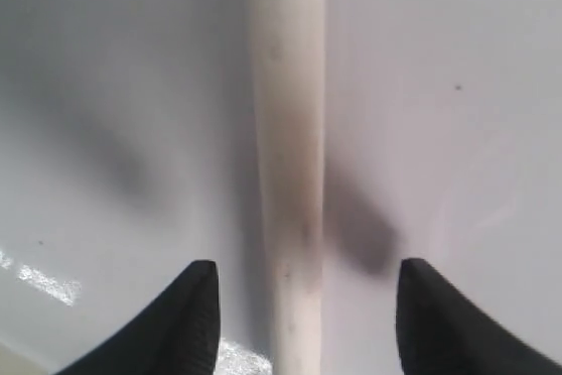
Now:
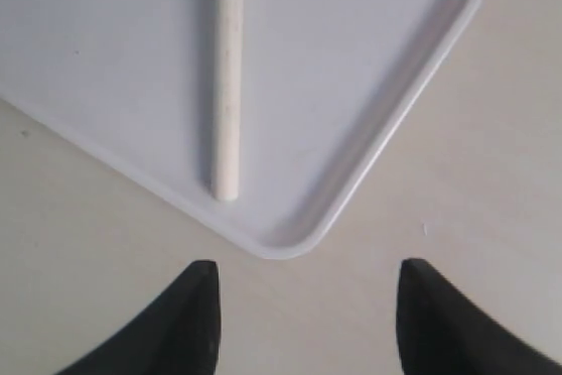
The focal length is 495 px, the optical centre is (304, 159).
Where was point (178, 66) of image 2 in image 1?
hidden
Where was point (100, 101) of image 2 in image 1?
[84, 309]
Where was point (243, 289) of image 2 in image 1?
out of view
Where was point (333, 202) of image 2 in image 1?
out of view
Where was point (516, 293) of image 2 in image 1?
out of view
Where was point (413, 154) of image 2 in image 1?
out of view
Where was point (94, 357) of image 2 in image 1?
on the gripper
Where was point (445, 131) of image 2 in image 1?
out of view
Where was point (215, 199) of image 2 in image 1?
out of view
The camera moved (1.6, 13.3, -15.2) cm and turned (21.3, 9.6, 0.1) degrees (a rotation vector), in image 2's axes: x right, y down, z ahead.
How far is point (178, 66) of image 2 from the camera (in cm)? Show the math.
In image 1: hidden, so can't triangulate
Estimated depth ≈ 26.6 cm
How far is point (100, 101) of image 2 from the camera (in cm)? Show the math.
In image 1: (84, 309)
Lens distortion: small
With the camera's turn undone = (84, 309) rotated by (-21.3, -9.6, -0.1) degrees = (-94, 584)
Shift in y = 584 − 101 = 483 px
Pixels from centre = 584 − 159 = 425 px
Depth = (focal length × move down − pixels from centre × move ahead) / shift = (495 × 13.3 − 425 × (-15.2)) / 483 = (6583.5 − (-6460)) / 483 = 13043.5 / 483 = 27.0 cm
